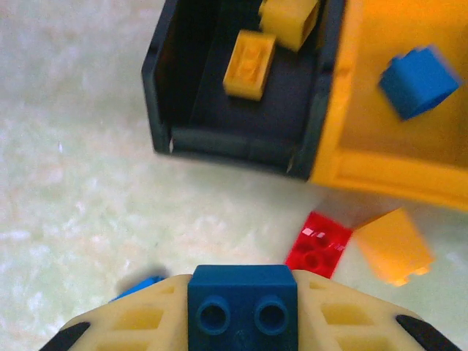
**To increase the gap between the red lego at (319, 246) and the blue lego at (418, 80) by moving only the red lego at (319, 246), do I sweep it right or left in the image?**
left

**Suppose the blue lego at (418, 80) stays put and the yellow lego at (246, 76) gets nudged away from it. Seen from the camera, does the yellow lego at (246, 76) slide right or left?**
left

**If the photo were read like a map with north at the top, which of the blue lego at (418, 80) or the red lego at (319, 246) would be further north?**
the blue lego

